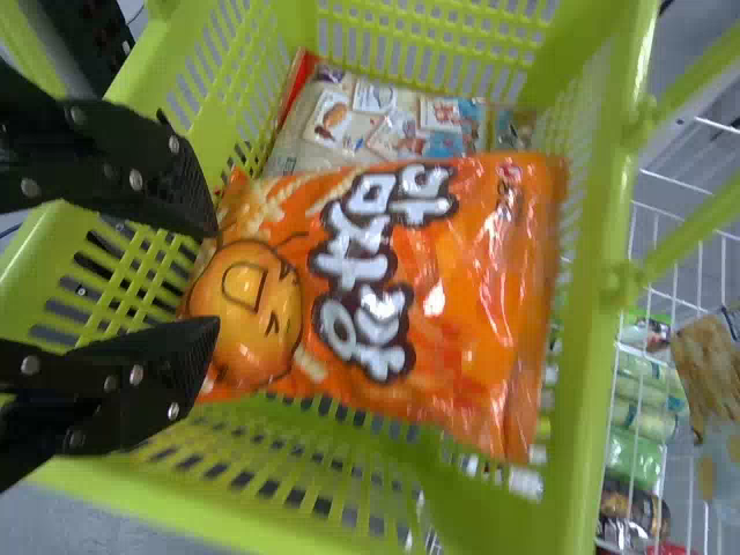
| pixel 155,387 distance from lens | 138 mm |
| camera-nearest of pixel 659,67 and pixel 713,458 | Pixel 713,458 |
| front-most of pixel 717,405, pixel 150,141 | Pixel 150,141 |
